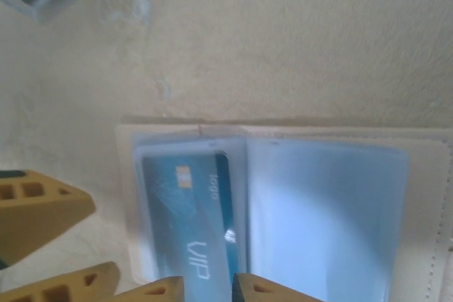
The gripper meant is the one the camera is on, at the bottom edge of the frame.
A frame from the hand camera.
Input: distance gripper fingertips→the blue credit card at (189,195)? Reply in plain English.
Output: The gap from the gripper tips to the blue credit card is around 6.4 cm.
